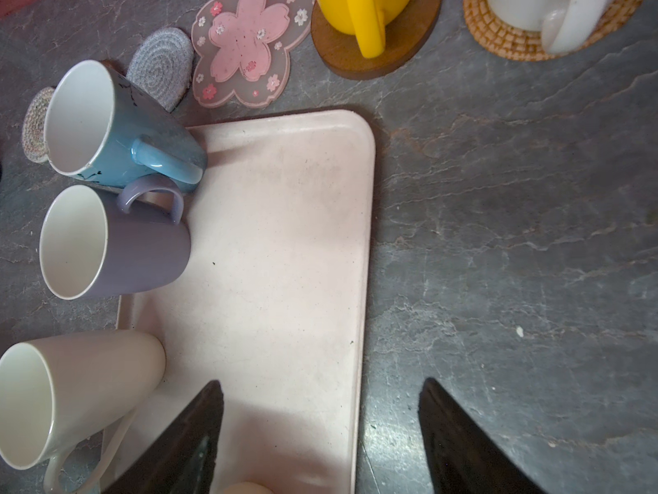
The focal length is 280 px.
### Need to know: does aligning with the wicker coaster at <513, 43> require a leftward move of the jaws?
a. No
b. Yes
a

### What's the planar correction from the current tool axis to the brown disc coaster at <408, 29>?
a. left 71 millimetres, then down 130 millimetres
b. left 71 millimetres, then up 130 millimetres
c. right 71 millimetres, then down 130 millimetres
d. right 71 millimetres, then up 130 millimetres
d

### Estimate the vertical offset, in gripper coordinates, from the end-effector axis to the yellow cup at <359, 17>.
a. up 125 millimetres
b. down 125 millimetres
a

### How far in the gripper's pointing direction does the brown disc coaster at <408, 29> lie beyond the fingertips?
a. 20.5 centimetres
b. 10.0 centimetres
a

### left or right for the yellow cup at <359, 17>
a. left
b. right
b

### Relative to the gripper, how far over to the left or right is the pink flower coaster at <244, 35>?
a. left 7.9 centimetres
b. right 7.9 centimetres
a

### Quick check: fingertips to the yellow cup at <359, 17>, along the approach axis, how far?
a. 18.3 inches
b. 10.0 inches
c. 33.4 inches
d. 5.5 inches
d

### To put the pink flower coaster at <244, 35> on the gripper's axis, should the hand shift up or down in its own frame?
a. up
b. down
a

